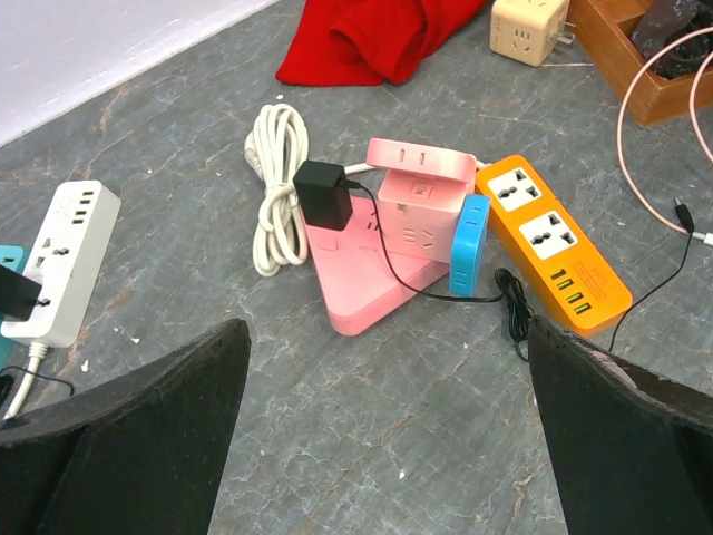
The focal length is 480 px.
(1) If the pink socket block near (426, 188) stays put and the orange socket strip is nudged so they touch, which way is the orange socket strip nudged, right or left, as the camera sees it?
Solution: left
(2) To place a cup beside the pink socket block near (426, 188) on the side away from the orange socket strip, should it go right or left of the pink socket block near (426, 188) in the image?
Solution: left
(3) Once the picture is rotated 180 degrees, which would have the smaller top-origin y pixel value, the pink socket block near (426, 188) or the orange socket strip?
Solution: the orange socket strip
